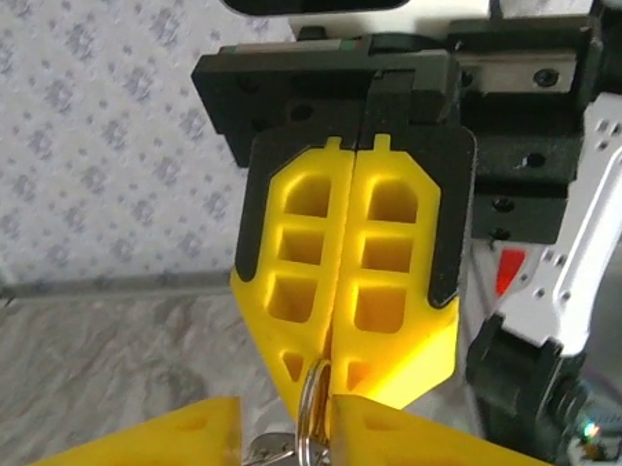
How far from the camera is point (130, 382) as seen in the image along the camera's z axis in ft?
2.16

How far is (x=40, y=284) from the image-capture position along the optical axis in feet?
2.97

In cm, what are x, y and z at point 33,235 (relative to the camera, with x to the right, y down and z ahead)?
(-44.8, 0.3, 84.4)

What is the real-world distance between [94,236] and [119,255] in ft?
0.16

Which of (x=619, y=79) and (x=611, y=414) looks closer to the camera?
(x=619, y=79)

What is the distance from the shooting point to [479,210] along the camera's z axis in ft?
0.54

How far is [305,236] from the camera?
0.12 m

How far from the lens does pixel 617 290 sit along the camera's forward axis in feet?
2.21

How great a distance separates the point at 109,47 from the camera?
0.66 m

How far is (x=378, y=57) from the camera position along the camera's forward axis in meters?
0.13

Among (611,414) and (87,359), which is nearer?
(611,414)

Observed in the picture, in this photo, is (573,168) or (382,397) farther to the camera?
(573,168)

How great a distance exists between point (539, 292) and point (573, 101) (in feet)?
1.08

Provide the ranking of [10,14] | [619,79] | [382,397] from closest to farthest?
[382,397], [619,79], [10,14]

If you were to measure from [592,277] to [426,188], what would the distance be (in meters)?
0.37

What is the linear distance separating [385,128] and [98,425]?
60.7 centimetres

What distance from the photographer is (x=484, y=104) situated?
145 mm

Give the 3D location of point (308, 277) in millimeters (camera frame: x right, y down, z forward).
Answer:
(-1, 10, 118)

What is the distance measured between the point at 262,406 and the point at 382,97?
1.750 ft

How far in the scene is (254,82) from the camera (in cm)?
14.4

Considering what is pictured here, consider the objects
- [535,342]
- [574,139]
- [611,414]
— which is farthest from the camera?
[611,414]

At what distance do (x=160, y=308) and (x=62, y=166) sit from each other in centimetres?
25.3

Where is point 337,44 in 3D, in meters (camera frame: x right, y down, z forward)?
(0.007, -0.049, 0.140)
